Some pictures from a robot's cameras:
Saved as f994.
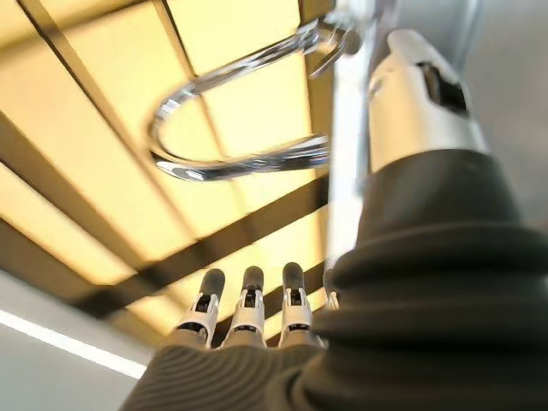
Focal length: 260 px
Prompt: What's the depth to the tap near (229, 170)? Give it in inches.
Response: 11.8

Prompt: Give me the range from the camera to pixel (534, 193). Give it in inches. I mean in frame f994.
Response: 21.6

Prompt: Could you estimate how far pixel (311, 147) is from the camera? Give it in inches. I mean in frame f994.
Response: 11.7

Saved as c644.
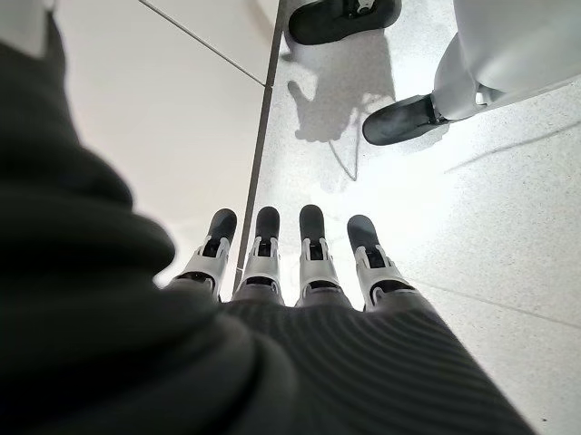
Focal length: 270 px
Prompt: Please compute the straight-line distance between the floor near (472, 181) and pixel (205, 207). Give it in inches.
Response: 16.8

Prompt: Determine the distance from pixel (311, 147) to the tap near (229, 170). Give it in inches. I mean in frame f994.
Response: 3.8

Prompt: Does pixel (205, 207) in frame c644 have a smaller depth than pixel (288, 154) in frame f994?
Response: No

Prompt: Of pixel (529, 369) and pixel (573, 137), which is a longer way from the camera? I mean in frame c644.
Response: pixel (529, 369)

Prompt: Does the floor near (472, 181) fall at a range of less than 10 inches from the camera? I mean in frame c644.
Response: No

